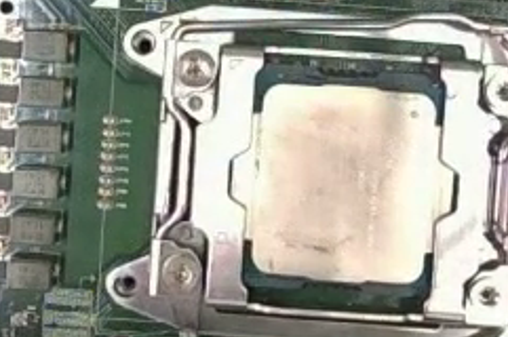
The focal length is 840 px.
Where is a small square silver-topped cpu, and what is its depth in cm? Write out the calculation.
Location: (346, 154)
Endpoints: (337, 280), (353, 87)
Size in the image = √((353 − 337)² + (280 − 87)²) = 194 px
True size ≈ 4.4 cm
Depth = focal length × true size / size in the image = 840 × 4.4 / 194 = 19.1 cm
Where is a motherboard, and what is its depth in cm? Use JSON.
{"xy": [150, 87], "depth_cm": 19.5}
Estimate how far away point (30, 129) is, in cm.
18.8
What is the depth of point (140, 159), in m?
0.20
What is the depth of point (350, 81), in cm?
18.9
